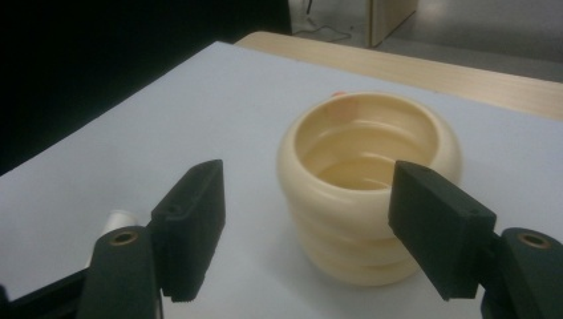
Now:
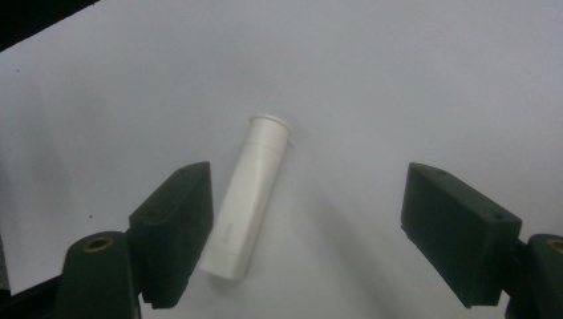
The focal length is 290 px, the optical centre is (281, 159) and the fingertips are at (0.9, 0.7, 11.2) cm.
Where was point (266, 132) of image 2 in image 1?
[116, 220]
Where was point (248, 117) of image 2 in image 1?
[107, 213]
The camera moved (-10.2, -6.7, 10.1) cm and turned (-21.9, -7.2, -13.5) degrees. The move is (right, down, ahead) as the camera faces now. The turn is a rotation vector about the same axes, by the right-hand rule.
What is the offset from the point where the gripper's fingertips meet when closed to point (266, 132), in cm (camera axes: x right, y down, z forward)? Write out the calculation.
Match in image 1: (116, 220)
Lens distortion: small
Corrected for the turn = (116, 220) rotated by (21.9, 7.2, 13.5) degrees = (163, 74)
Parallax in x = 163 − 266 = -103 px
Pixels from centre = 163 − 281 = -118 px
Depth = (focal length × move right − pixels from centre × move ahead) ÷ parallax = (290 × (-10.2) − (-118) × 10.1) ÷ (-103) = (-2958 − (-1191.8)) ÷ (-103) = -1766.2 ÷ (-103) = 17.1 cm
Right of the camera = (x − centre x) × depth ÷ focal length = (266 − 281) × 17.1 ÷ 290 = -0.9 cm
Down from the camera = (y − centre y) × depth ÷ focal length = (132 − 159) × 17.1 ÷ 290 = -1.6 cm
Offset = (right, down, depth) − fingertips = (-0.9, -1.6, 17.1) − (0.9, 0.7, 11.2) = (-1.8, -2.3, 5.9) cm
Between the fingers? no
